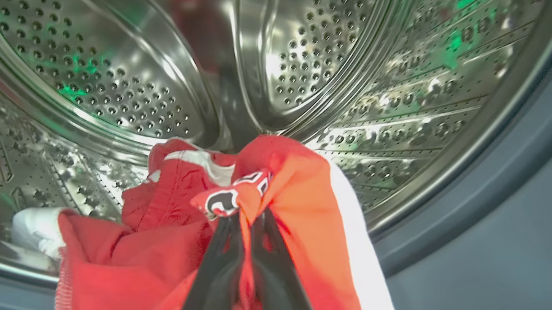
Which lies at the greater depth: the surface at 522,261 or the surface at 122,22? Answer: The surface at 122,22
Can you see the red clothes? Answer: Yes
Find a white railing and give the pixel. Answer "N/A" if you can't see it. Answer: N/A
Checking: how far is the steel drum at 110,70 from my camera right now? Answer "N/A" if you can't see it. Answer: 37.0 centimeters
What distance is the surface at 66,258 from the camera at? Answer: 14.3 centimeters
